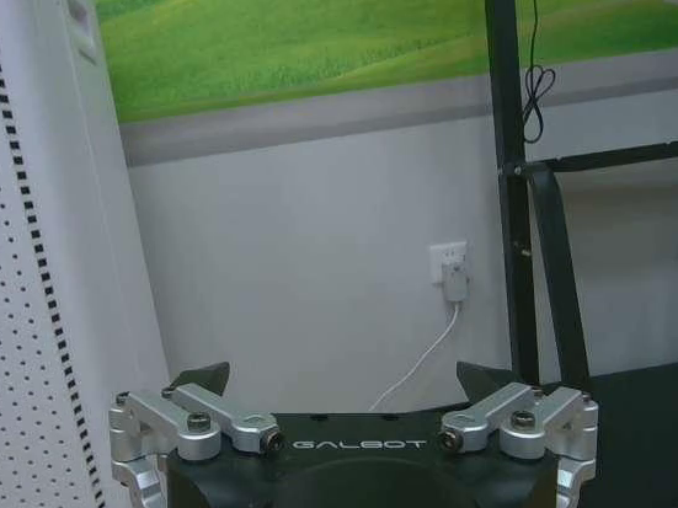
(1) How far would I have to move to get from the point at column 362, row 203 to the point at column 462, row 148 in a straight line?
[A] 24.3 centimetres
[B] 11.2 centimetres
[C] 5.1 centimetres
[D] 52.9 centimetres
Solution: A
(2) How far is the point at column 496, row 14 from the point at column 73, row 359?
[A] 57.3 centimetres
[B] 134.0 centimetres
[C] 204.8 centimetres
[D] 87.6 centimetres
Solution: D
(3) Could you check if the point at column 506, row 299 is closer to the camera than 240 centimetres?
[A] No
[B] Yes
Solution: B
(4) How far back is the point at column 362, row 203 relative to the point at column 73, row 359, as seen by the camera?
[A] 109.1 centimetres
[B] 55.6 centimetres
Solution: B
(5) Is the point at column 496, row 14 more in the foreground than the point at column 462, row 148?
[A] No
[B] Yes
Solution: B
